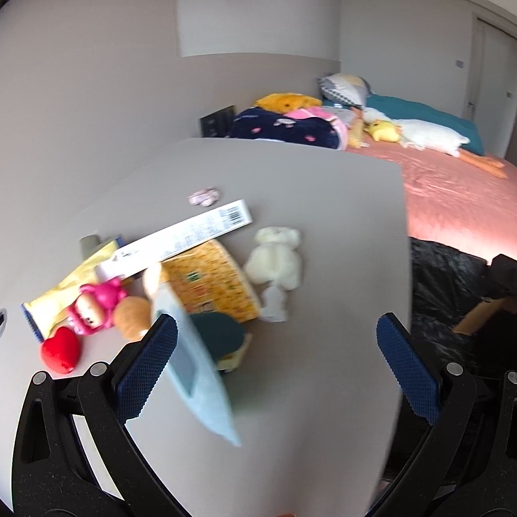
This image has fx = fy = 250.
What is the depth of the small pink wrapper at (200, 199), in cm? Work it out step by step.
Actual size ≈ 4.2 cm
Edge pixels: (189, 203), (220, 193)
Size in pixels = √((220 - 189)² + (203 - 193)²) = 33 px
Distance from the camera = focal length × actual size / size in pixels = 250 × 4.2 / 33 = 31.8 cm
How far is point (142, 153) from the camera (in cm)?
41.4
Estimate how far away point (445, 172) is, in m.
1.035
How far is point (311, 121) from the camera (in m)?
0.580
